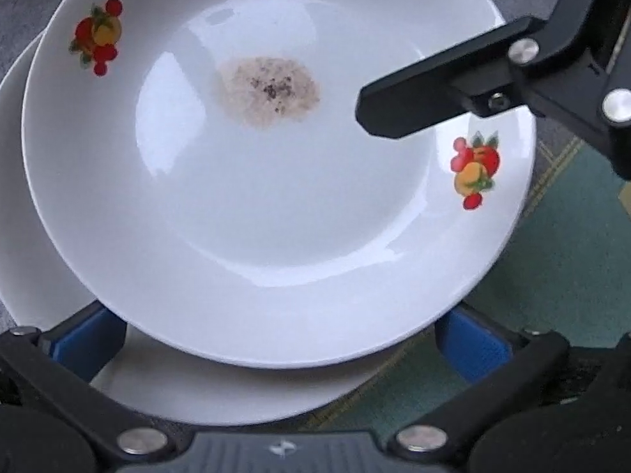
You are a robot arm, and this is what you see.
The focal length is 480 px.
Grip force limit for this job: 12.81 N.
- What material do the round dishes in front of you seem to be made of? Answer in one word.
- Ceramic
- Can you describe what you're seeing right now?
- I see a white plate with fruit decorations and a brownish smudge, overlapping another white plate, with black gripper parts around them and green fabric to the right.
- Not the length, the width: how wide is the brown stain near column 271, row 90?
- 1.5 in
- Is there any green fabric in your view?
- Yes, there is green fabric on the right side.
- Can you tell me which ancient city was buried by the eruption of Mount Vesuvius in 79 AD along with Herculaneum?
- Pompeii
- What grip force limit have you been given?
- 12.81 N
